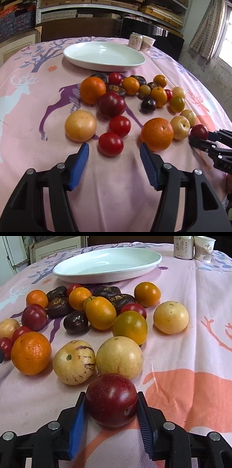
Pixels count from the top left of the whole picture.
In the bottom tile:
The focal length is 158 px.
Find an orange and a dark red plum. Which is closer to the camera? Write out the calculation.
Orange: pixel (31, 352), depth ≈ 14.0 cm
Dark red plum: pixel (111, 399), depth ≈ 9.7 cm
Compare the depths: 9.7 < 14.0
Closer to the camera: dark red plum
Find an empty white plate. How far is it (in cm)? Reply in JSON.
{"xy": [106, 259], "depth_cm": 38.7}
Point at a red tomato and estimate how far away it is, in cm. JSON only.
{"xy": [4, 346], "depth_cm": 17.5}
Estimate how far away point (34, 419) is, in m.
0.126
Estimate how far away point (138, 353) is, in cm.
12.9
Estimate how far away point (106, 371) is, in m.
0.126
